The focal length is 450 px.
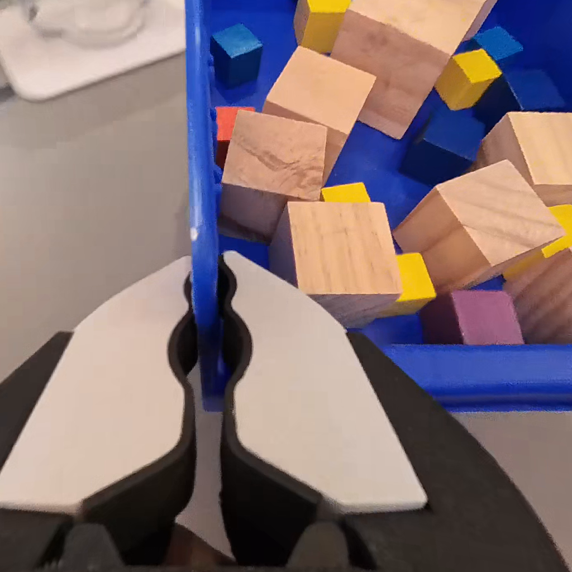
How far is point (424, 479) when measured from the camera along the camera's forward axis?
7.0 cm

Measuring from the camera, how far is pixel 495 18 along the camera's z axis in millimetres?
307

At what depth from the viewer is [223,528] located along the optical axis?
0.788ft

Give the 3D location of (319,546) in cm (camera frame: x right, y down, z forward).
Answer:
(0.3, 3.3, 5.9)

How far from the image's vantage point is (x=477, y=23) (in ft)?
0.913

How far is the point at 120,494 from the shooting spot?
6.1 cm

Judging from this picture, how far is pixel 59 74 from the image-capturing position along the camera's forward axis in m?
0.410

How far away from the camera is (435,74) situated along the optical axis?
220 mm

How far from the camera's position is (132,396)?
0.075 m

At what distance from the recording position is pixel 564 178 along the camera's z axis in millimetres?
209
